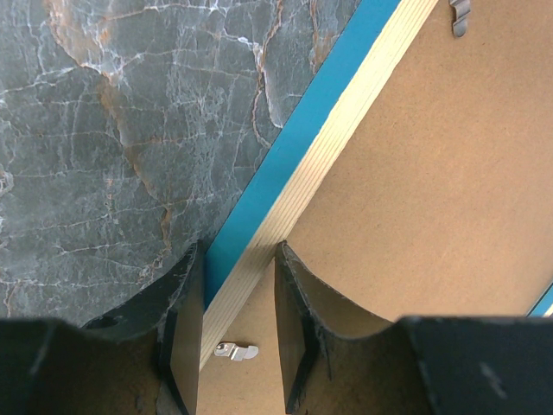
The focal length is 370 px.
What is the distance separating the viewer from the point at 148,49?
4.41 inches

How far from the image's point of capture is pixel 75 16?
99 mm

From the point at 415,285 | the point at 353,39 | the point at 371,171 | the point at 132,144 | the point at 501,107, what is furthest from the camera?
the point at 415,285

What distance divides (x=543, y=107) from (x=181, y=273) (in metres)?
0.221

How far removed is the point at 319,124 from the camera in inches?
5.60

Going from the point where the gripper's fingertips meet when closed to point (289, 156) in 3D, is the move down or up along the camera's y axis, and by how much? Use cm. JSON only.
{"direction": "up", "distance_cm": 3.7}

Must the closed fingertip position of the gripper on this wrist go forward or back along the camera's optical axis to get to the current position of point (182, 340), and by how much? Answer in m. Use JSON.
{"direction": "back", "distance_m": 0.069}

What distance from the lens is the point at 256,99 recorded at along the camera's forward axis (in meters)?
0.138

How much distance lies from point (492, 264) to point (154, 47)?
26.0cm

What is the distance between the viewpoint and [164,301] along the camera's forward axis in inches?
3.38

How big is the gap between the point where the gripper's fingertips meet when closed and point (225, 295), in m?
0.021

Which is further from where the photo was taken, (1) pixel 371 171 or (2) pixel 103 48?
(1) pixel 371 171

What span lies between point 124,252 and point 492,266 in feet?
0.817

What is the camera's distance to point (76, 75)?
0.343 ft

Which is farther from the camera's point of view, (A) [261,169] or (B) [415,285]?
(B) [415,285]

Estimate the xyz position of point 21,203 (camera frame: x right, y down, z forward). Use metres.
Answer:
(-0.080, -0.001, 0.110)

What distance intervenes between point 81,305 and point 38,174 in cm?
5.3

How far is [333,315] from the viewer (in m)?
0.079

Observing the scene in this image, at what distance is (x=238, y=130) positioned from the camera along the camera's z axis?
13.9cm

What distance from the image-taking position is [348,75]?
0.140 m

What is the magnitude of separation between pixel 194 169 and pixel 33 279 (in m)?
0.068

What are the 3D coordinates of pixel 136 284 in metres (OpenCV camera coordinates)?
(-0.055, 0.030, 0.142)

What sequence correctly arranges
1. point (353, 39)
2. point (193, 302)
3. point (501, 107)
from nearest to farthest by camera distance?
point (193, 302) → point (353, 39) → point (501, 107)

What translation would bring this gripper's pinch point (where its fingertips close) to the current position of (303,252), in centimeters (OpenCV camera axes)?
(2.7, 0.3, 2.2)

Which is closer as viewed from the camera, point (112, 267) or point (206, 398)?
point (112, 267)

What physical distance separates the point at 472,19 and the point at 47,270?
0.195 metres

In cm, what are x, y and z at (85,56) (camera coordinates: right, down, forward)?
(-5.5, -4.4, 10.4)
